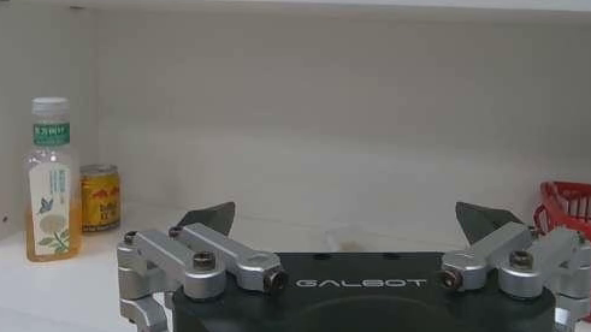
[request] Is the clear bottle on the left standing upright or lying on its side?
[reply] The bottle is standing upright.
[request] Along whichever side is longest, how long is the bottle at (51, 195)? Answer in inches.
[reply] 8.1 inches
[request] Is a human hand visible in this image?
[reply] No, none is visible.
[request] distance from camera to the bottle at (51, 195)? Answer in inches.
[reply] 22.9 inches
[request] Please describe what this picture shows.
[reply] A robotic gripper marked "GALBOT" extends toward a white shelf that holds a bottle of amber liquid, a gold-coloured can and a red basket-like object.
